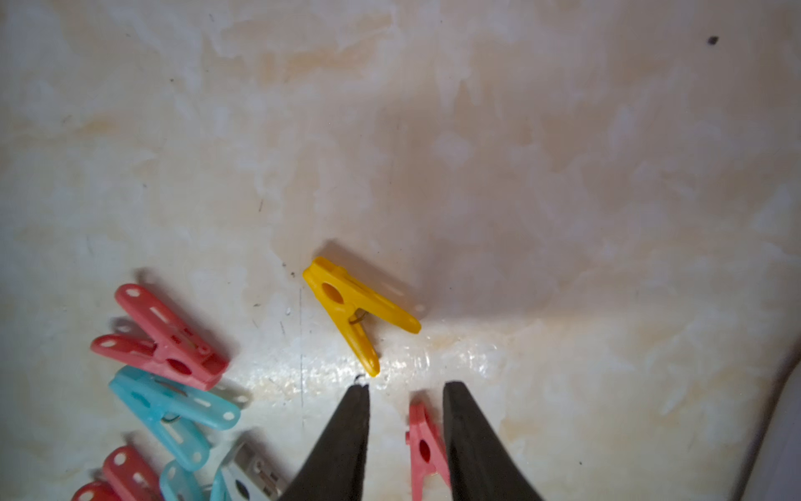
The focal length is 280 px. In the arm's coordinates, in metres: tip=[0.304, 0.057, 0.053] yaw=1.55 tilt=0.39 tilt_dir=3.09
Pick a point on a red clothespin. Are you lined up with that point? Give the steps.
Red clothespin: pixel (423, 446)
Spot straight below the gripper: (410, 351)
Gap right in the picture ≈ 0.007 m
Gap up in the picture ≈ -0.041 m
Picture right, in the arm's axes = (cos(yaw), sin(yaw)) = (cos(1.55), sin(1.55)) = (0.021, 1.000)
Picture up, in the arm's axes = (-sin(yaw), cos(yaw)) = (-1.000, 0.021)
Move = gap right * picture right + gap up * picture up = 0.007 * (0.021, 1.000) + (-0.041) * (-1.000, 0.021) = (0.041, 0.006) m
Goal = tip + move = (0.304, 0.057) + (0.041, 0.006) = (0.345, 0.063) m
Distance to move = sqrt(0.041^2 + 0.006^2) = 0.041 m
Lined up (within 0.02 m)? 0.041 >= 0.02, so no
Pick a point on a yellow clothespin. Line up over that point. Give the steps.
Yellow clothespin: pixel (347, 303)
Spot straight below the gripper: (410, 351)
Gap right in the picture ≈ -0.029 m
Gap up in the picture ≈ 0.025 m
Picture right, in the arm's axes = (cos(yaw), sin(yaw)) = (cos(1.55), sin(1.55)) = (0.021, 1.000)
Picture up, in the arm's axes = (-sin(yaw), cos(yaw)) = (-1.000, 0.021)
Move = gap right * picture right + gap up * picture up = -0.029 * (0.021, 1.000) + 0.025 * (-1.000, 0.021) = (-0.026, -0.028) m
Goal = tip + move = (0.304, 0.057) + (-0.026, -0.028) = (0.278, 0.029) m
Distance to move = sqrt((-0.026)^2 + (-0.028)^2) = 0.038 m
Lined up already (within 0.02 m)? 0.038 >= 0.02, so no
